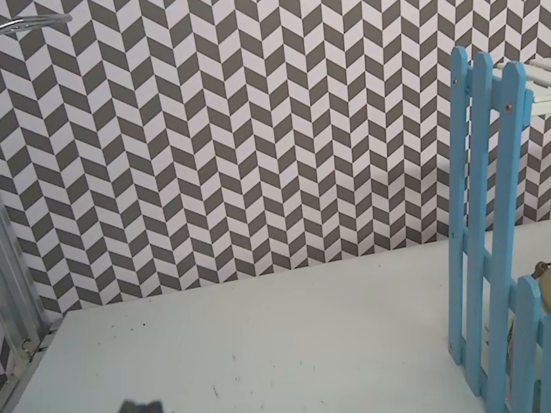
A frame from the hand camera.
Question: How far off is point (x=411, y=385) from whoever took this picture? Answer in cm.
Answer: 43.6 centimeters

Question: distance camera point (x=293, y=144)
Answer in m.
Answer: 0.595 meters

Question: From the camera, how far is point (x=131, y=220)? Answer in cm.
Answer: 63.4 centimeters

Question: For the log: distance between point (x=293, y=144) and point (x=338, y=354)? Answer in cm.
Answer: 25.4 centimeters

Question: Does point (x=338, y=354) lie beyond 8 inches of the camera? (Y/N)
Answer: Y

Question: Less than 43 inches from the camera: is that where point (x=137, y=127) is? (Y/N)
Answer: Y

